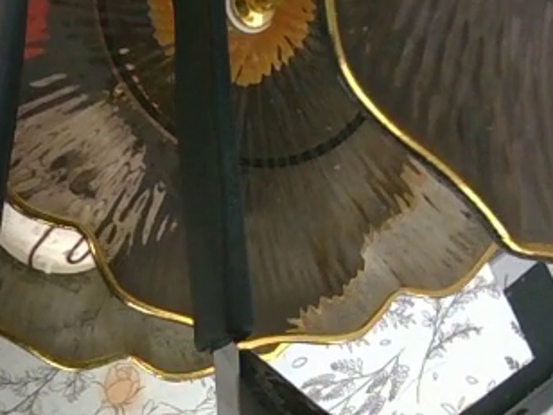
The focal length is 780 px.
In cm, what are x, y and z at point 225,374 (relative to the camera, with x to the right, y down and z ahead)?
(-0.9, 2.9, 13.3)

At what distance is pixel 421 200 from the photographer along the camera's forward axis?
0.257 m

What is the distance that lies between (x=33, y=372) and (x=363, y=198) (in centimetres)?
16.5

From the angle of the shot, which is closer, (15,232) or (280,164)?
(280,164)

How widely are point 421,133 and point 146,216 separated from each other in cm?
11.8

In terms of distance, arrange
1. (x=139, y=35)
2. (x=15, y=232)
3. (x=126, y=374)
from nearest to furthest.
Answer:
1. (x=139, y=35)
2. (x=15, y=232)
3. (x=126, y=374)

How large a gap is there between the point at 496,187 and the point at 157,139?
0.129m

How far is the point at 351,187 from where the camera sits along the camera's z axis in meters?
0.253

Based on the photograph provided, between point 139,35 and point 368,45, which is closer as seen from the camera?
point 368,45

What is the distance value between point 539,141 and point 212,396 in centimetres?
26.4

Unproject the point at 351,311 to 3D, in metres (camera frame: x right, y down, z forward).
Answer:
(0.020, 0.030, 0.229)

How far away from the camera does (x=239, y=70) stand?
0.246 metres

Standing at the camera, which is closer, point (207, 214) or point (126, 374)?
point (207, 214)

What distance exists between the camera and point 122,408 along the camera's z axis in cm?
33.8

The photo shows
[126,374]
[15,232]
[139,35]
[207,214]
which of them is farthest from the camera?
[126,374]

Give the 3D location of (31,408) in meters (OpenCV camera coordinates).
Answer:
(-0.106, 0.087, 0.320)

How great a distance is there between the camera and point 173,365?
31.1cm

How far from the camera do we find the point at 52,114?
0.206 metres

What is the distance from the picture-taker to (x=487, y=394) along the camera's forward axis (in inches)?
17.05

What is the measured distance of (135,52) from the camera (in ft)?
0.737

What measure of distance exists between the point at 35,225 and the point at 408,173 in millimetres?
133

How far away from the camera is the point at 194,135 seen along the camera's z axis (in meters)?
0.141

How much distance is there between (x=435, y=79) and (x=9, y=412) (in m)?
0.266
